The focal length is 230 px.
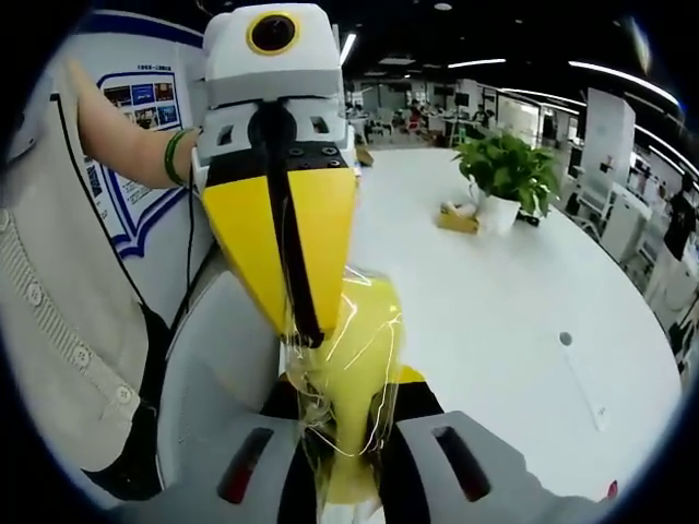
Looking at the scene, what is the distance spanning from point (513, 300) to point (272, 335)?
1.777ft

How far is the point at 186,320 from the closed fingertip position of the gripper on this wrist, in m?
0.314

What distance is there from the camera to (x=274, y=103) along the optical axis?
10.7 centimetres

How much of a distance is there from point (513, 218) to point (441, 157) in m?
1.008

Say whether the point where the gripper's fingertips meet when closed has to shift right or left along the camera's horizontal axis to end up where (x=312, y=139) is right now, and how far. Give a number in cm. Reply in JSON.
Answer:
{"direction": "left", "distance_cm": 2.8}

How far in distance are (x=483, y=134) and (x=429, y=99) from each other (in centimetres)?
578.0

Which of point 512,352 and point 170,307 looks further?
point 170,307

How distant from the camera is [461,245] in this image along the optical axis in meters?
0.620

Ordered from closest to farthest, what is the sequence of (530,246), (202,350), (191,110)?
(202,350), (530,246), (191,110)

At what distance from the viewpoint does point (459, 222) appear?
2.141 feet

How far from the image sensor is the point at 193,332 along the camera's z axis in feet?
0.923

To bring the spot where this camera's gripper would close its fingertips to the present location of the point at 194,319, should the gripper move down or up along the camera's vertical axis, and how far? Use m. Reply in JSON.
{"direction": "down", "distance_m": 0.042}

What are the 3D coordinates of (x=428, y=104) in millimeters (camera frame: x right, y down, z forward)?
(2005, -3996, 4776)

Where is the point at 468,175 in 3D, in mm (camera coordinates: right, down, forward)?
(427, -304, 731)

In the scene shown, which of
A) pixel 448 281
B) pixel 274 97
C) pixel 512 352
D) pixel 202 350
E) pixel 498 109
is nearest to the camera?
pixel 274 97

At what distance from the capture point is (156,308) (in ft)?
3.862

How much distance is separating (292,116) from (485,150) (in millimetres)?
647

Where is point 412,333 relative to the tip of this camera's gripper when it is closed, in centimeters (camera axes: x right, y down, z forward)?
(10.5, 9.0, 28.8)

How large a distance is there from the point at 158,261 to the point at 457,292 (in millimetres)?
1829

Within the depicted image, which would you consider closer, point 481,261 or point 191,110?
point 481,261

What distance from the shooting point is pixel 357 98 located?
16.463 ft

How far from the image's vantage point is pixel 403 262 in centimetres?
58.4

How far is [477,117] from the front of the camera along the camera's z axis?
454.8 centimetres

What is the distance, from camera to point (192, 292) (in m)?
1.672

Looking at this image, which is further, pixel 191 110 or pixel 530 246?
pixel 191 110

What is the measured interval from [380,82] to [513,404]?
21.503 ft

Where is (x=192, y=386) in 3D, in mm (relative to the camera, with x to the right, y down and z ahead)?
(-229, 187, 234)
